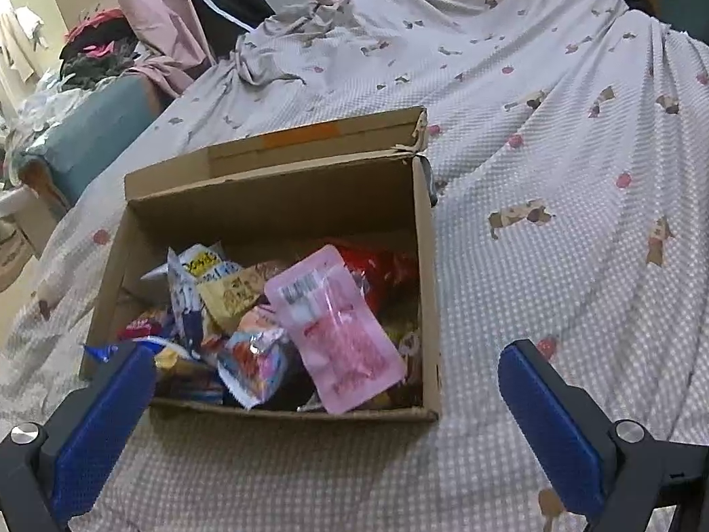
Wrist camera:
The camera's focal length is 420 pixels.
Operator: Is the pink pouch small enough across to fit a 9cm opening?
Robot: Yes.
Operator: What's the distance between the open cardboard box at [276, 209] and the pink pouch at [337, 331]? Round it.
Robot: 14cm.
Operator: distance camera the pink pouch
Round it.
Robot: 27cm.
